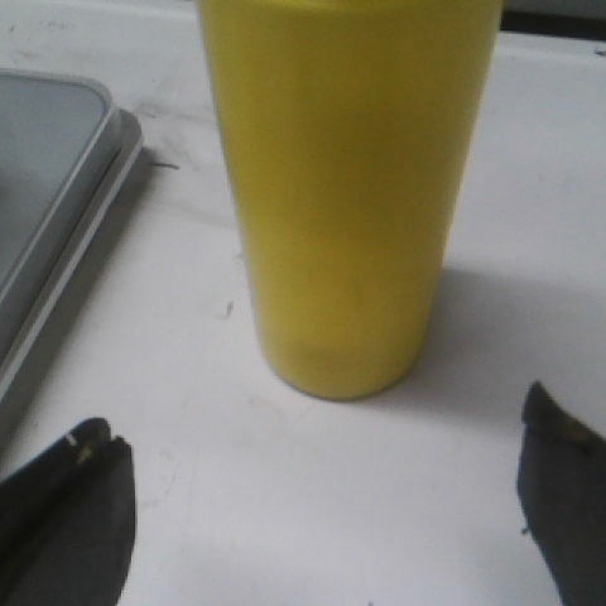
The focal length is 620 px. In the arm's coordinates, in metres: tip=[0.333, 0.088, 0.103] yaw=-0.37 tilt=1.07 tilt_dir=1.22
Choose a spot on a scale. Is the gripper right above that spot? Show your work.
Scale: pixel (23, 158)
Spot straight below the gripper: (334, 588)
Gap right in the image ≈ -0.113 m
Gap up in the image ≈ 0.140 m
Image right, in the arm's axes = (cos(yaw), sin(yaw)) = (cos(-0.37), sin(-0.37)) = (0.932, -0.362)
Image up, in the arm's axes = (-sin(yaw), cos(yaw)) = (0.362, 0.932)
Move = gap right · image right + gap up · image up = -0.113 · (0.932, -0.362) + 0.140 · (0.362, 0.932) = (-0.055, 0.171) m
Goal = tip + move = (0.333, 0.088) + (-0.055, 0.171) = (0.278, 0.259) m
Length of the move = √((-0.055)² + 0.171²) = 0.180 m
Lined up (within 0.02 m)? 0.180 ≥ 0.02, so no
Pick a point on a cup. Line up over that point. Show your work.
Cup: pixel (347, 97)
Spot straight below the gripper: (334, 588)
Gap right in the image ≈ 0.006 m
Gap up in the image ≈ 0.050 m
Image right, in the arm's axes = (cos(yaw), sin(yaw)) = (cos(-0.37), sin(-0.37)) = (0.932, -0.362)
Image up, in the arm's axes = (-sin(yaw), cos(yaw)) = (0.362, 0.932)
Move = gap right · image right + gap up · image up = 0.006 · (0.932, -0.362) + 0.050 · (0.362, 0.932) = (0.024, 0.044) m
Goal = tip + move = (0.333, 0.088) + (0.024, 0.044) = (0.357, 0.132) m
Length of the move = √(0.024² + 0.044²) = 0.050 m
Lined up before moving (within 0.02 m)? 0.050 ≥ 0.02, so no
